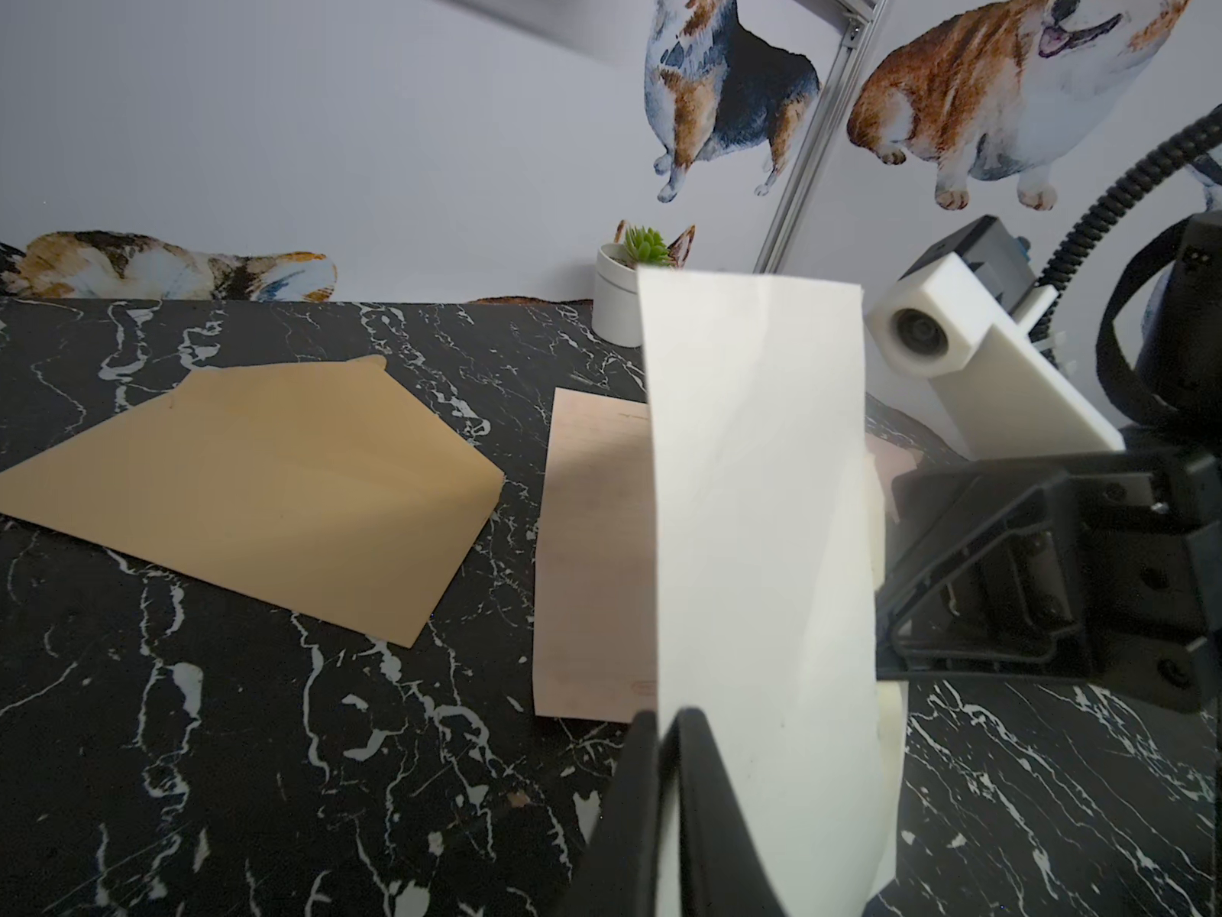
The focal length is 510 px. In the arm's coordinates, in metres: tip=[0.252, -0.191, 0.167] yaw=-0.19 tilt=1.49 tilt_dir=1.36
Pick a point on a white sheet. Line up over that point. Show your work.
White sheet: at (757, 377)
Going straight down, the gripper lands at: (673, 736)
Gap right in the picture ≈ 0.000 m
Gap up in the picture ≈ 0.038 m
Picture right, in the arm's axes = (cos(yaw), sin(yaw)) = (cos(-0.19), sin(-0.19)) = (0.982, -0.189)
Picture up, in the arm's axes = (-sin(yaw), cos(yaw)) = (0.189, 0.982)
Move = gap right · picture right + gap up · picture up = 0.000 · (0.982, -0.189) + 0.038 · (0.189, 0.982) = (0.007, 0.037) m
Goal = tip + move = (0.252, -0.191) + (0.007, 0.037) = (0.259, -0.154) m
Distance to move = √(0.007² + 0.037²) = 0.038 m
Lined up before the move (within 0.02 m)? 0.038 ≥ 0.02, so no
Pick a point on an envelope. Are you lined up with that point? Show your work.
Envelope: at (288, 482)
Going straight down, the gripper lands at: (673, 736)
Gap right in the picture ≈ -0.191 m
Gap up in the picture ≈ 0.192 m
Picture right, in the arm's axes = (cos(yaw), sin(yaw)) = (cos(-0.19), sin(-0.19)) = (0.982, -0.189)
Picture up, in the arm's axes = (-sin(yaw), cos(yaw)) = (0.189, 0.982)
Move = gap right · picture right + gap up · picture up = -0.191 · (0.982, -0.189) + 0.192 · (0.189, 0.982) = (-0.151, 0.225) m
Goal = tip + move = (0.252, -0.191) + (-0.151, 0.225) = (0.101, 0.034) m
Distance to move = √((-0.151)² + 0.225²) = 0.271 m
Lined up (within 0.02 m)? 0.271 ≥ 0.02, so no
